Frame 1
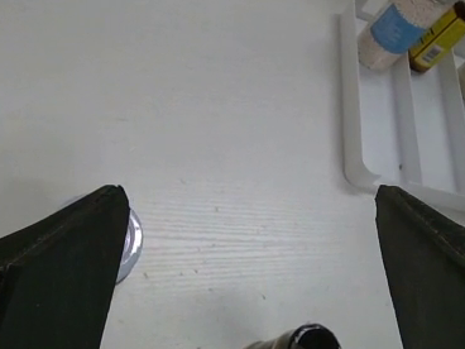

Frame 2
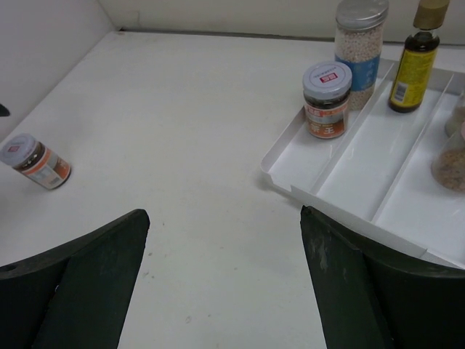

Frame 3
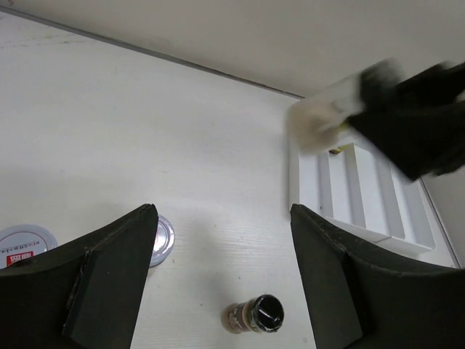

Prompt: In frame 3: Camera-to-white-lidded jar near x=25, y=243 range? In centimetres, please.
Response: Somewhere near 27.2 centimeters.

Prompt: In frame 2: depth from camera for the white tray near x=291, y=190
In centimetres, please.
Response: 38.8 centimeters or so.

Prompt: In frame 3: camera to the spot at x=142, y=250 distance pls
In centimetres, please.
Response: The spot at x=142, y=250 sits about 12.8 centimeters away.

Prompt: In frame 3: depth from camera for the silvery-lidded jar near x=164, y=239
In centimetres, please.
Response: That's 32.9 centimeters.

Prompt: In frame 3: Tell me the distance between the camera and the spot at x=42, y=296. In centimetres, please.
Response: 6.3 centimeters, roughly.

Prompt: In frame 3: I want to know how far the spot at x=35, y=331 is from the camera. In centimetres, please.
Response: 6.4 centimeters.

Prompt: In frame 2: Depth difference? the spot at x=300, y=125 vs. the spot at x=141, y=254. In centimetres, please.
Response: It's 31.2 centimeters deeper.

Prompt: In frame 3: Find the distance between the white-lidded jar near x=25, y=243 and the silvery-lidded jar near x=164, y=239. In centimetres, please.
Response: I'd say 13.3 centimeters.

